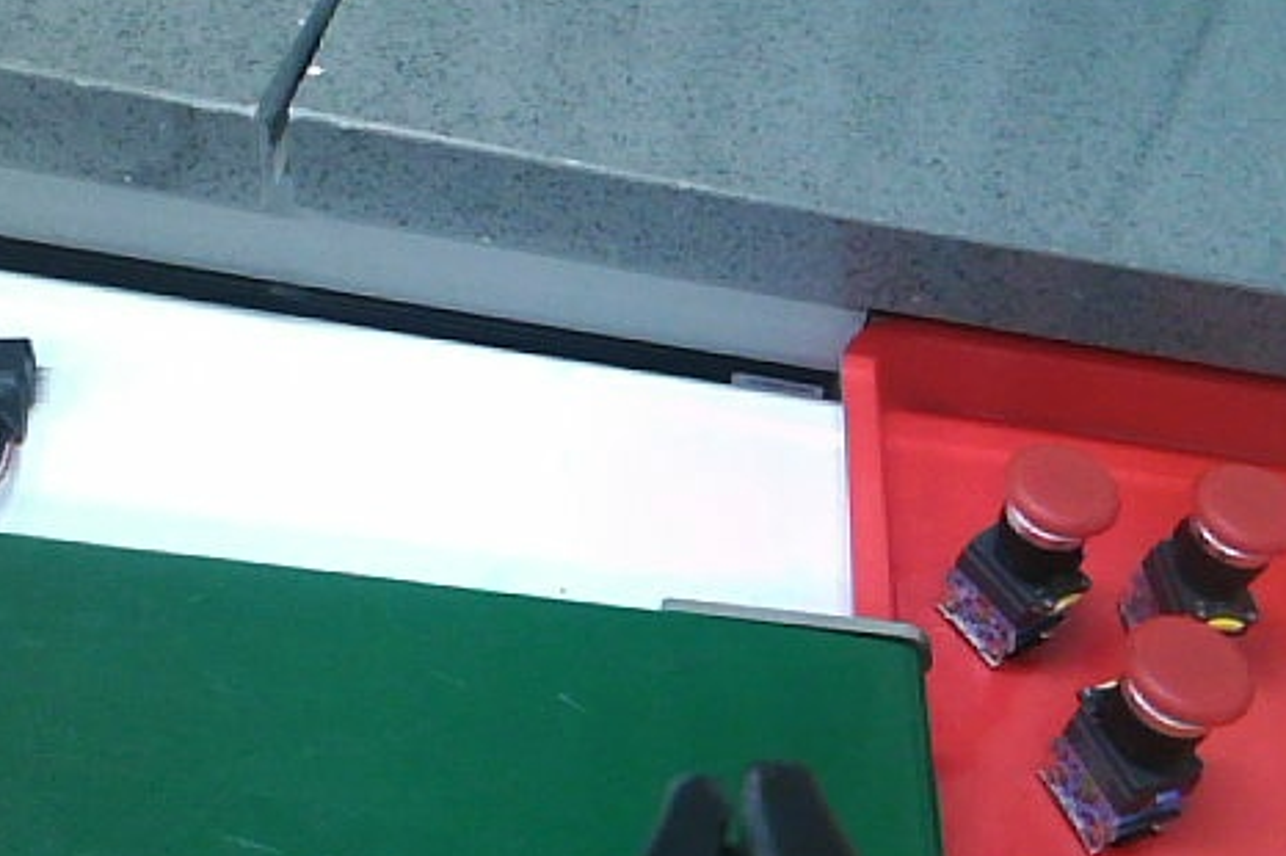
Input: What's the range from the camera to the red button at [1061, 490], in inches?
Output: Roughly 17.0 in from the viewpoint.
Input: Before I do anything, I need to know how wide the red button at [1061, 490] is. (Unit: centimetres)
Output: 3.5 cm wide.
